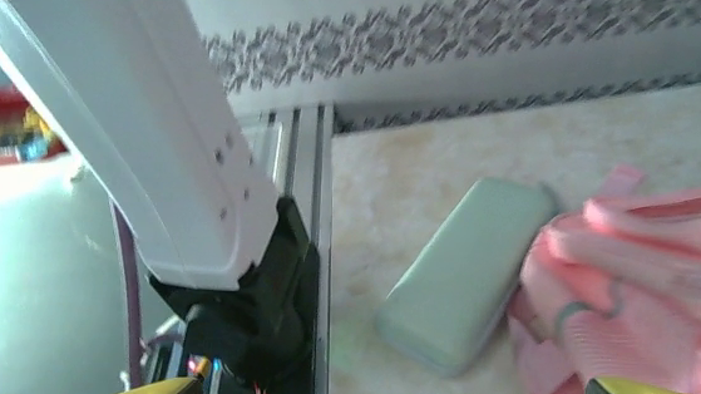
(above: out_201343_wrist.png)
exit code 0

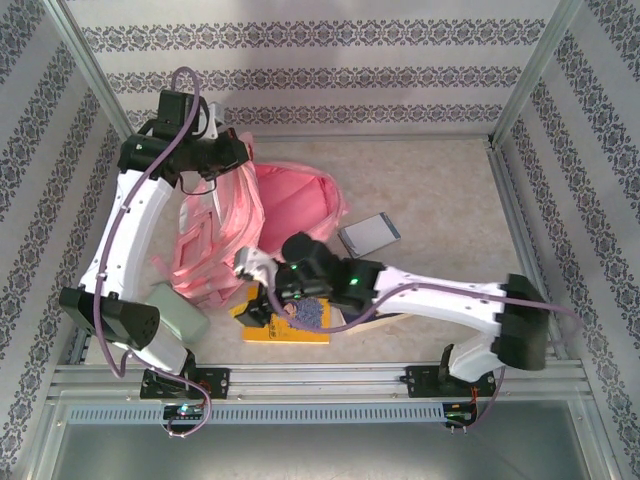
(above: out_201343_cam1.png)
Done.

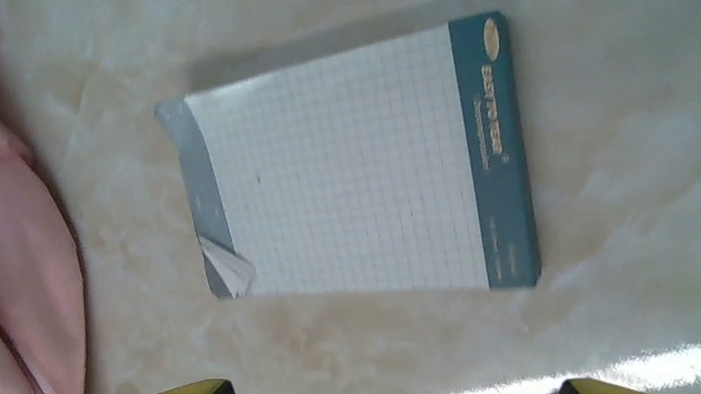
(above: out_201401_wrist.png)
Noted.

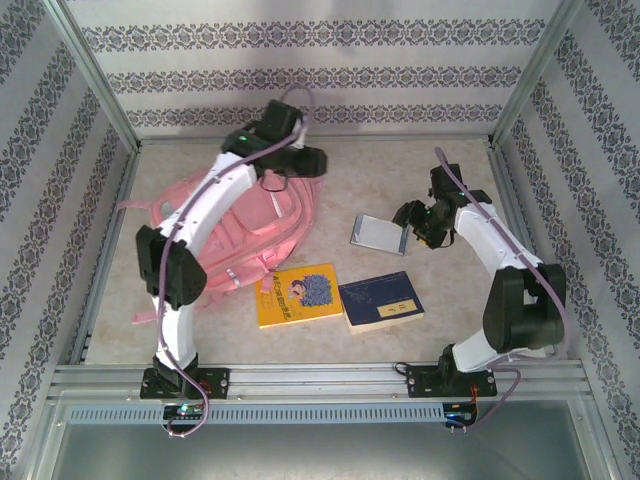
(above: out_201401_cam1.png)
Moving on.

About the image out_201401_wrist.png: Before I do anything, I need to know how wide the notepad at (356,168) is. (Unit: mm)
A gripper closing on the notepad at (356,168) needs an opening of about 91 mm.
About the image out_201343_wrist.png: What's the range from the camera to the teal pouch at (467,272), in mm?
The estimated depth of the teal pouch at (467,272) from the camera is 359 mm.
